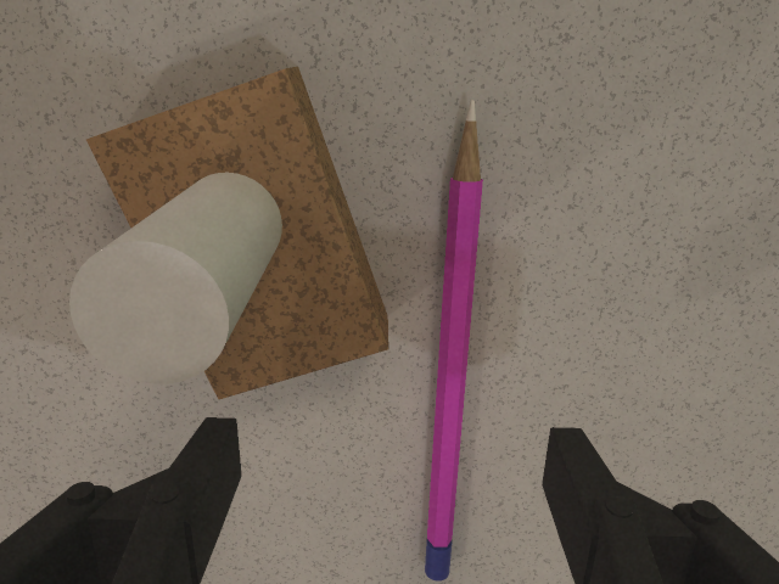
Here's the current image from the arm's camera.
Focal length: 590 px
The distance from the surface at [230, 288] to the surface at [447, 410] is 9.4 cm.
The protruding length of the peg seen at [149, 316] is 5.0 cm.
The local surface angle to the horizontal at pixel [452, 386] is 2°.
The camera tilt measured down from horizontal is 68°.
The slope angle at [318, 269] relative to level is 0°.
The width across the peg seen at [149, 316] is 2.3 cm.
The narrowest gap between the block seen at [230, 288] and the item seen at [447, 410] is 1.4 cm.
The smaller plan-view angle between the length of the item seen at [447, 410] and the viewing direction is 3°.
